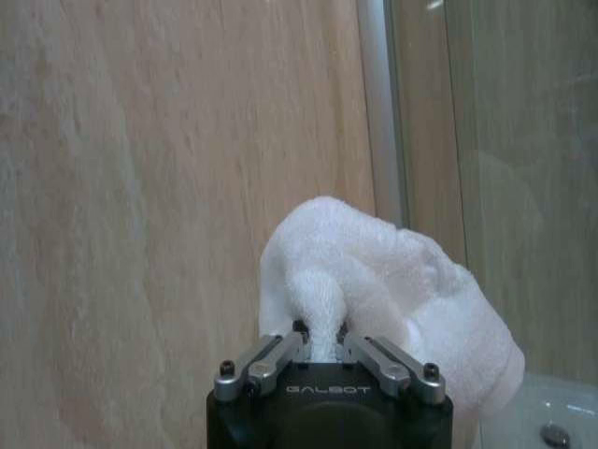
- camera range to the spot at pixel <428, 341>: 20.5 centimetres.
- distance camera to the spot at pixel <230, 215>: 28.1 centimetres.
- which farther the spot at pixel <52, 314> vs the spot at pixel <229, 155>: The spot at pixel <229, 155>.
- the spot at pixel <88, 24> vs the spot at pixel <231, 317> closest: The spot at pixel <88, 24>.
